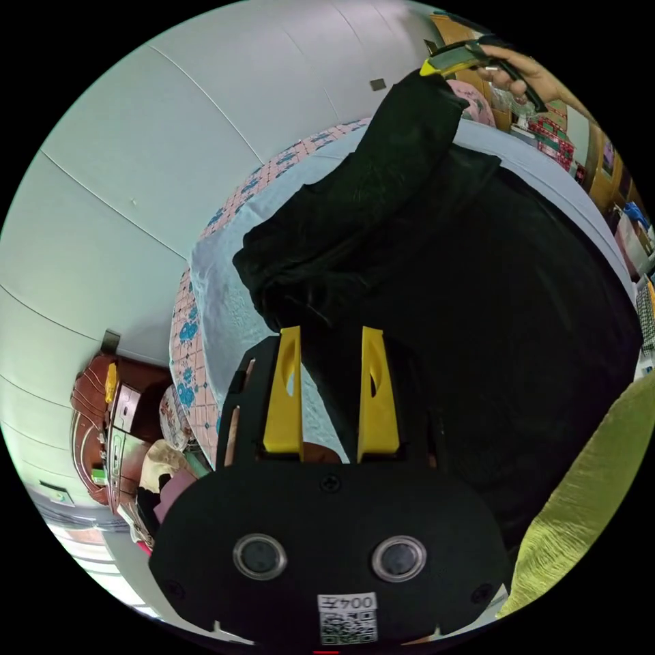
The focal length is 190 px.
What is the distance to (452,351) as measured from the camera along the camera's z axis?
267 mm

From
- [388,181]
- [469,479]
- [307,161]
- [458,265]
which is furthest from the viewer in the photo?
[307,161]

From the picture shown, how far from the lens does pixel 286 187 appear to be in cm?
60.7

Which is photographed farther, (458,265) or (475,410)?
(458,265)

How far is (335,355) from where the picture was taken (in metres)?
0.336

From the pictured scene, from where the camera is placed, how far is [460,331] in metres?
0.269

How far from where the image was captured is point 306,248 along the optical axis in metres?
0.419

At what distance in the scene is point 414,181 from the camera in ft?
1.199

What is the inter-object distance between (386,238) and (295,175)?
0.589 metres

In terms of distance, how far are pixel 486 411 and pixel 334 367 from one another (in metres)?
0.261

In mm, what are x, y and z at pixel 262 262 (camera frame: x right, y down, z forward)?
(-171, -182, 455)

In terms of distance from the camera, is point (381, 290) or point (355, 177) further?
point (355, 177)

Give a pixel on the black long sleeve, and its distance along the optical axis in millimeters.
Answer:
(423, 225), 337 millimeters

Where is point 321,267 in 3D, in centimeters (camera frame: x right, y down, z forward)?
(-1.8, -13.7, 38.1)

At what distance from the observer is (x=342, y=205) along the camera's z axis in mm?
428

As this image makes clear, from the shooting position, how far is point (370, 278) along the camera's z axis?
0.341 m

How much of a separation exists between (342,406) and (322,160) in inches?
34.23

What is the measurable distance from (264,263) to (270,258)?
0.067 feet
